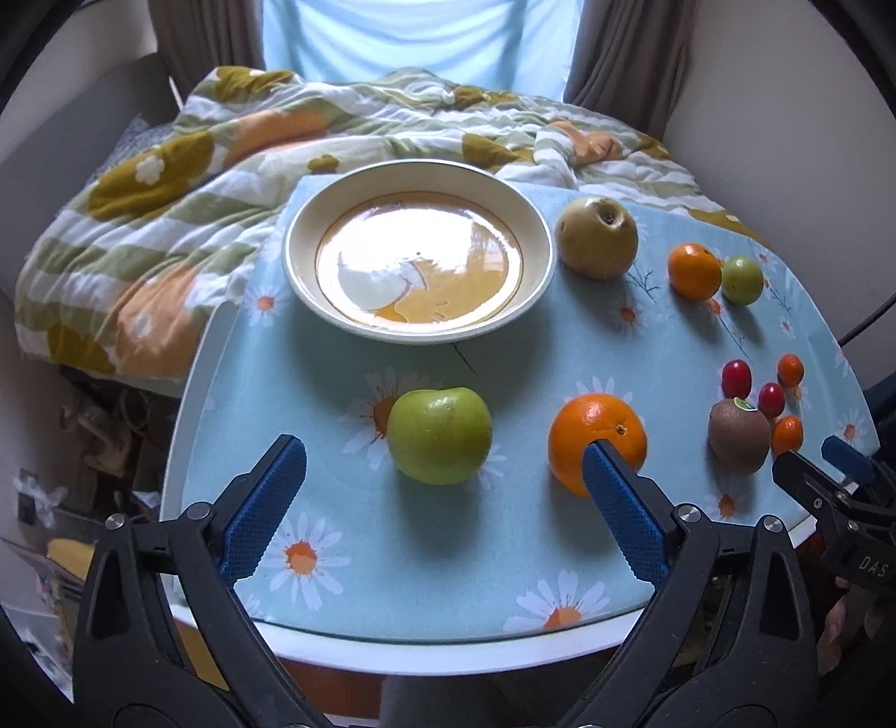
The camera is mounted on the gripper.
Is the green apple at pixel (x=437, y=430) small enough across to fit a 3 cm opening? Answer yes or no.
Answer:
No
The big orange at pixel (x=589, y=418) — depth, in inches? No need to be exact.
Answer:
Around 6 in
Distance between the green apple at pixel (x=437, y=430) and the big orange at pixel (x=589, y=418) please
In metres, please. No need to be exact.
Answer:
Around 0.08 m
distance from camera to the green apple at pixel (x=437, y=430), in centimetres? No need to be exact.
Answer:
Around 15 cm
